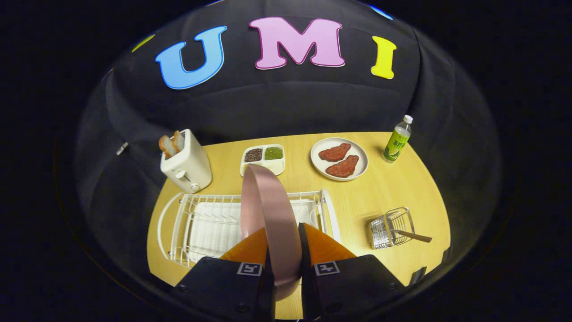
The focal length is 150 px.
<question>how far apart the white rack at (196, 223) and the pink plate at (267, 210)</question>
<answer>approx. 0.388 m</answer>
<question>Along the viewing direction, how far away is the pink plate at (267, 210)?</question>
<answer>approx. 0.098 m</answer>
<question>Give me the depth of the white rack at (196, 223).</question>
<answer>approx. 0.339 m</answer>
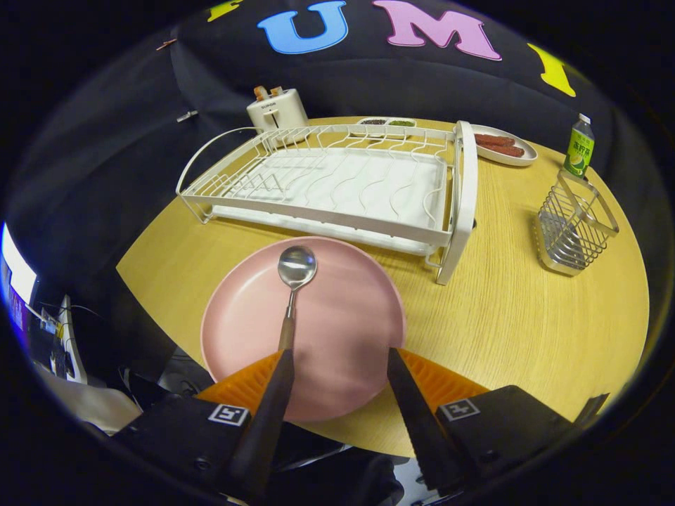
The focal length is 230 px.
<question>how far apart point (297, 312) and the round wooden table at (517, 322)</question>
<answer>approx. 0.219 m</answer>
<question>Along the viewing direction, how far away is the spoon at (292, 295)?</question>
<answer>approx. 0.223 m</answer>
<question>Give me the depth of the white toaster at (277, 109).</question>
<answer>approx. 0.412 m</answer>
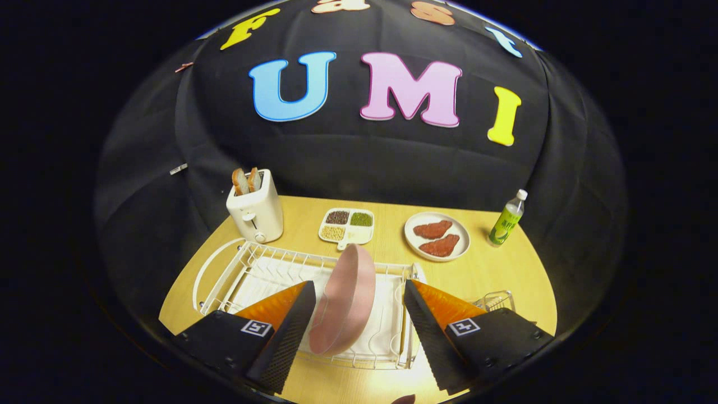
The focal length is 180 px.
<question>how far apart point (376, 252) and the bench at (493, 269)</question>
<answer>approx. 0.343 m</answer>
<question>Along the viewing direction, how far away is the bench at (493, 269)?</question>
<answer>approx. 0.393 m</answer>
<question>Give me the depth of point (230, 115).</question>
<answer>approx. 0.493 m</answer>
